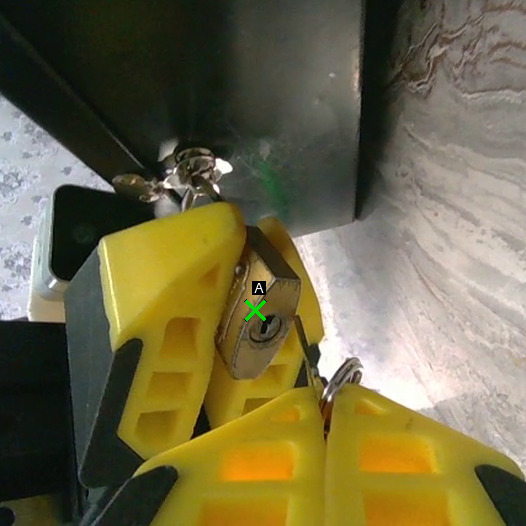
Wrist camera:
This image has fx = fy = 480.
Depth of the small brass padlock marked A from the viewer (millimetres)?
109 mm.
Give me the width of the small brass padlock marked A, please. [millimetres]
17 mm.
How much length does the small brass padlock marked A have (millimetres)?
34 mm.
